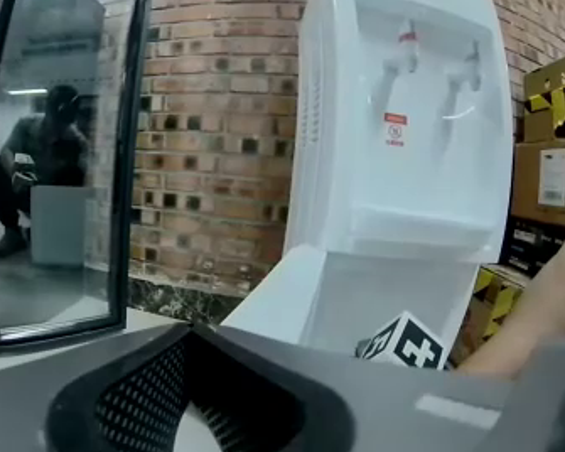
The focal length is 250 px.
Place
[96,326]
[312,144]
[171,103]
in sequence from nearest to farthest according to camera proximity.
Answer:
[312,144], [96,326], [171,103]

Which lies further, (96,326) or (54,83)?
(96,326)

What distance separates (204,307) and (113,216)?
1.324 feet

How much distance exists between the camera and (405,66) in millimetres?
309

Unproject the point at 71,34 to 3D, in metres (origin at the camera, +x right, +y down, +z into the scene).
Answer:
(-0.445, -0.449, 0.344)

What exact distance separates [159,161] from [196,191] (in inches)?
5.97

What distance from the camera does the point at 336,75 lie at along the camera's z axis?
0.30 metres

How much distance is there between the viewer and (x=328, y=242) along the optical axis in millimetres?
334

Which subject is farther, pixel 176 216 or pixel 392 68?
pixel 176 216

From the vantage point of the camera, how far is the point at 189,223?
0.73 meters

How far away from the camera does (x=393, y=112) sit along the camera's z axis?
345mm

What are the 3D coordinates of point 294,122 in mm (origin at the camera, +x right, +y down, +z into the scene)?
(44, -287, 701)

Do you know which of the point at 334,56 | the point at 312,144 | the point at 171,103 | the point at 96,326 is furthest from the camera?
the point at 171,103

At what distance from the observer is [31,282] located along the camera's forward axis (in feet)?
1.30

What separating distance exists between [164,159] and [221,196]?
21.1cm

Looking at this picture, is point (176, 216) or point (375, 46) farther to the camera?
point (176, 216)

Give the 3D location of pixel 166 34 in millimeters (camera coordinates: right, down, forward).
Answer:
(-321, -610, 609)

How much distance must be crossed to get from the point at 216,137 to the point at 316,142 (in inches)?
15.83

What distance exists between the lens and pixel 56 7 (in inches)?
11.48

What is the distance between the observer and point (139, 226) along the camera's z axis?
0.71 metres

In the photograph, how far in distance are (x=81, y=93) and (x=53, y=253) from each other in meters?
0.40

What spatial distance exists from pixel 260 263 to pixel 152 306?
1.252 ft

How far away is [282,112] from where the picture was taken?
0.69 m
